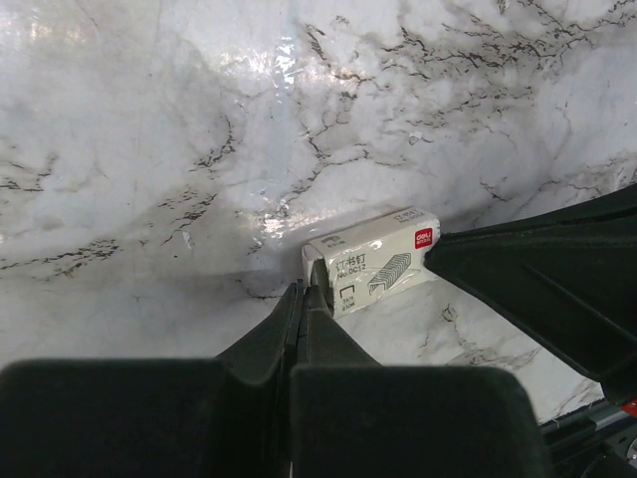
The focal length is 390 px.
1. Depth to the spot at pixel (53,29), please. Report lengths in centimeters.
10.2
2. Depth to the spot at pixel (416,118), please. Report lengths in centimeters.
16.4
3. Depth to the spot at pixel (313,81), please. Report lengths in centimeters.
13.9
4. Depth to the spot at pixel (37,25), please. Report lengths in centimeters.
10.0
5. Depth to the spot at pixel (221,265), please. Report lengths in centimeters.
14.5
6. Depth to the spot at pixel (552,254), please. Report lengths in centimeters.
14.4
